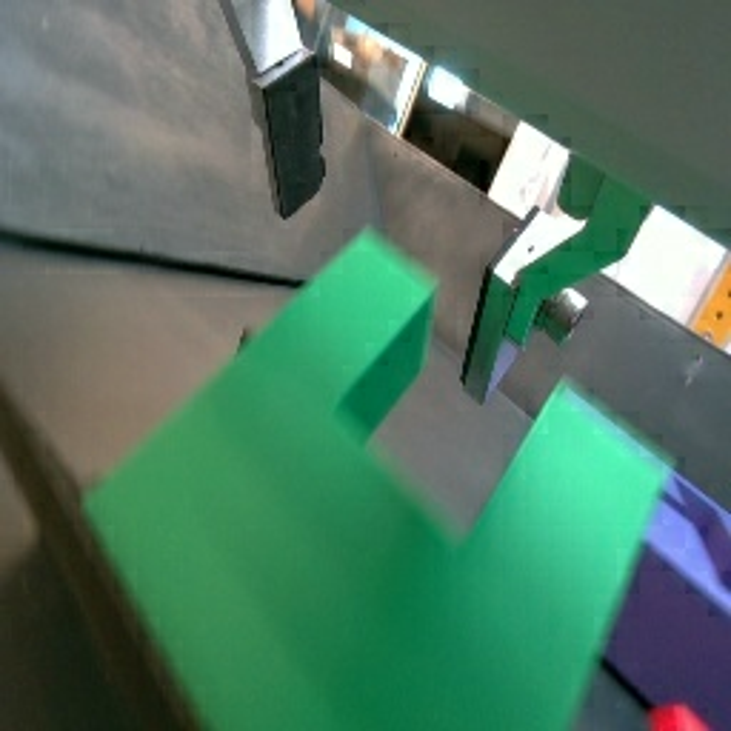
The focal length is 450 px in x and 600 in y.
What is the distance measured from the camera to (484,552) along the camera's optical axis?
0.319ft

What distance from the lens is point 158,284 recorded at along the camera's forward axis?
28.5cm

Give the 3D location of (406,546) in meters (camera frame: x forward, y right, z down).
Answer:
(0.098, 0.011, 0.030)

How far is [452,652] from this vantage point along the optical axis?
8.8cm

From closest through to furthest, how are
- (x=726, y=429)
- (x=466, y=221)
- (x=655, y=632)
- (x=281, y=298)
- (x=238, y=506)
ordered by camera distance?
(x=238, y=506) < (x=655, y=632) < (x=281, y=298) < (x=726, y=429) < (x=466, y=221)

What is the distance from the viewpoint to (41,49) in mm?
256

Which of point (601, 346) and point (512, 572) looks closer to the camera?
point (512, 572)

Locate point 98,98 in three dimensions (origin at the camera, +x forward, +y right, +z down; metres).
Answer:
(0.281, -0.165, -0.127)

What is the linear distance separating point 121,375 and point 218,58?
279 mm

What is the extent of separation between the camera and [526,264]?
97mm

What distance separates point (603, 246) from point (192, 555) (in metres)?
0.097

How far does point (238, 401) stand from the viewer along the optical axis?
0.116m

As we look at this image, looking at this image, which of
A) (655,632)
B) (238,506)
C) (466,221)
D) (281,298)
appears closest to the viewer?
(238,506)

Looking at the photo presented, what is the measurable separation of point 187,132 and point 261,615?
1.060ft

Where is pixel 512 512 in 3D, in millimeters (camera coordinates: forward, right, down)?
(102, 36, 25)

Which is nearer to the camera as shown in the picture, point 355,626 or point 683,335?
point 355,626

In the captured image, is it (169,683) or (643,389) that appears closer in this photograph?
(169,683)

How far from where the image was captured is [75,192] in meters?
0.257

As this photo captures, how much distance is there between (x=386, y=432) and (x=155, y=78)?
25.6 centimetres

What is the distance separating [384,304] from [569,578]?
7.2 cm

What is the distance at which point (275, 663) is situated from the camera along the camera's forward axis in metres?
0.086

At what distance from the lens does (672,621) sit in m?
0.206

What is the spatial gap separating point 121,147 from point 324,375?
0.247m
